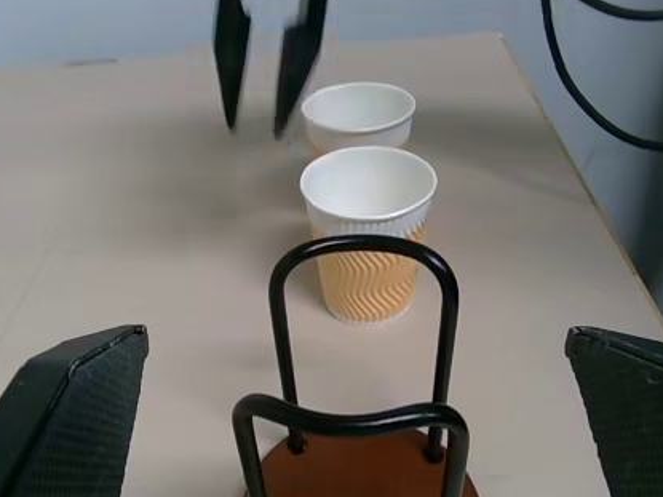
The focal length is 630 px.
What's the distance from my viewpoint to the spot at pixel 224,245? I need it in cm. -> roughly 42.5 centimetres
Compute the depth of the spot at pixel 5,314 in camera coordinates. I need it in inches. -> roughly 15.1 inches
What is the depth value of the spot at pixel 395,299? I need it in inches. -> roughly 14.1 inches
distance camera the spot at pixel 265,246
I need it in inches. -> roughly 16.6 inches
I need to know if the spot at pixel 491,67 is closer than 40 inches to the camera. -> yes
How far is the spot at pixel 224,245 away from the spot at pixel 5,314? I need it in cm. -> roughly 14.7 centimetres
